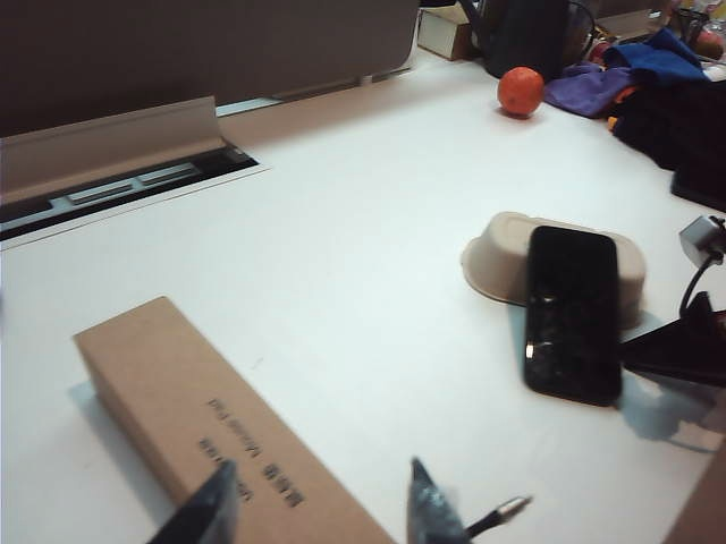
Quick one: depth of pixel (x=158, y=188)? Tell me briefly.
Roughly 609 millimeters.
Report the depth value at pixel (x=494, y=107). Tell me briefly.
946 millimeters, roughly.
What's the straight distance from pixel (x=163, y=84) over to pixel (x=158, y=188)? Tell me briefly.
About 158 millimeters.
